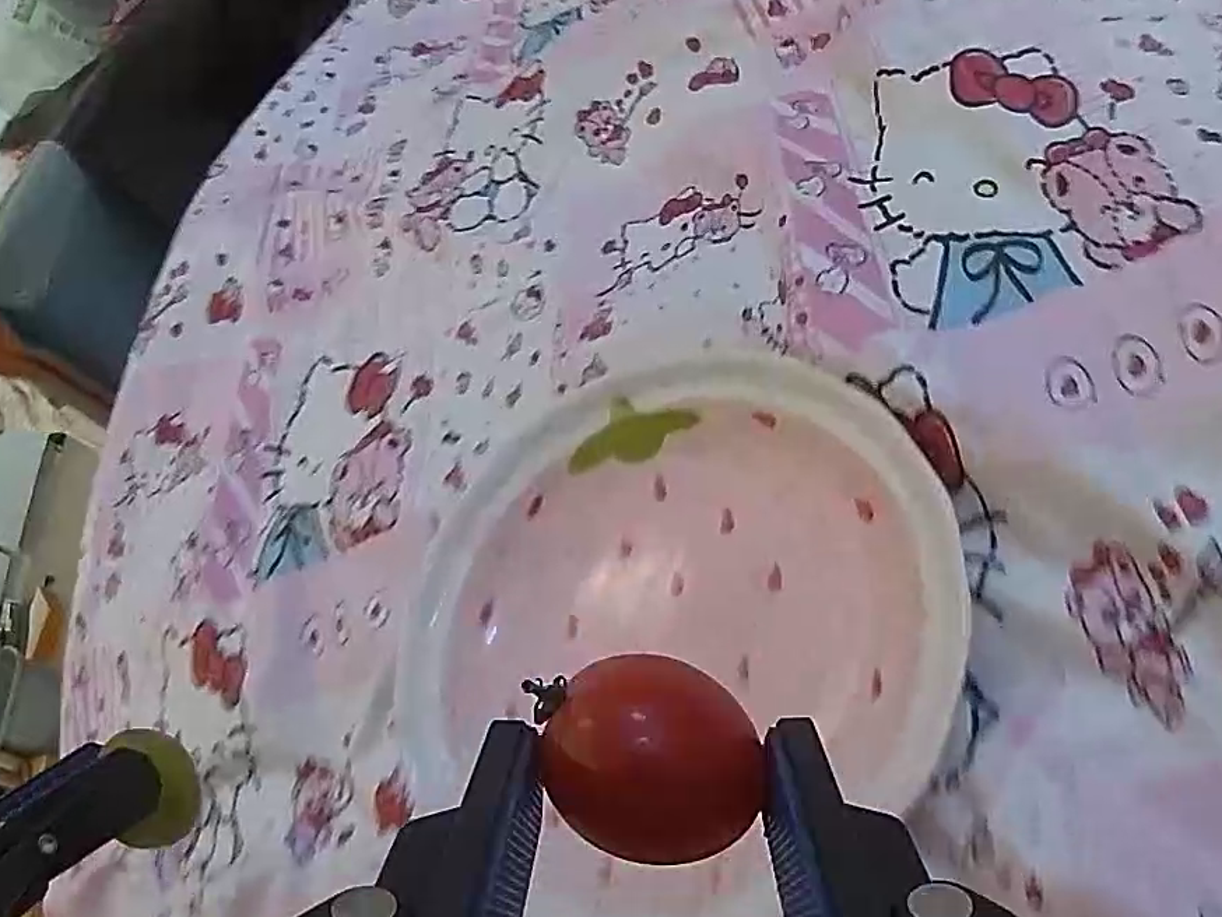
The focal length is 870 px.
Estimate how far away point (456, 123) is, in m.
0.482
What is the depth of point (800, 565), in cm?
27.3
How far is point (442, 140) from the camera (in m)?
0.480
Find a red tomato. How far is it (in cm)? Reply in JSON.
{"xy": [652, 776], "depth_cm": 11.1}
